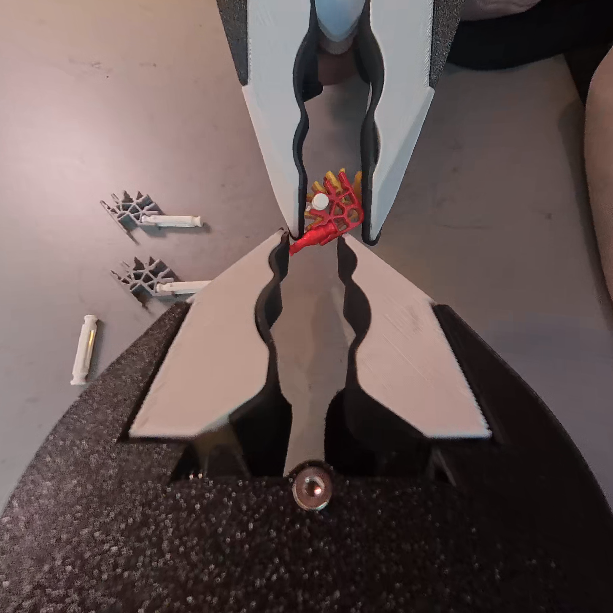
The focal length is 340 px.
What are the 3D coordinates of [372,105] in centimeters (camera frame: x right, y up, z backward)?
(2.7, 8.2, -12.8)

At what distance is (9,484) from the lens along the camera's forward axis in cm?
16.1

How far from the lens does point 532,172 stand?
0.674ft

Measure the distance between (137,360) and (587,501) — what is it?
8.9cm

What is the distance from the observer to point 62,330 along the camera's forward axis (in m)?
0.18

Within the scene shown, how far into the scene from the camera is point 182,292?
0.598 feet

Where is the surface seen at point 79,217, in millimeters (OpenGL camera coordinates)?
(-133, 54, -201)

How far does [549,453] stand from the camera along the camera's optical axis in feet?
0.20

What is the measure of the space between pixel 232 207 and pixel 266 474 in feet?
0.47

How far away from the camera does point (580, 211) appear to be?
196mm

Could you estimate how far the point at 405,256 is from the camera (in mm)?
190

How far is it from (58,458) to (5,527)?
10 millimetres

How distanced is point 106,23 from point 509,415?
1.199 ft

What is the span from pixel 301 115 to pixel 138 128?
0.15 metres

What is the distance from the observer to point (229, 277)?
10.7cm

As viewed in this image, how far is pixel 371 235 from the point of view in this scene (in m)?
0.14

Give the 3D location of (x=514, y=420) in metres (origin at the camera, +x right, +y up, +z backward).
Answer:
(0.041, -0.022, -0.067)
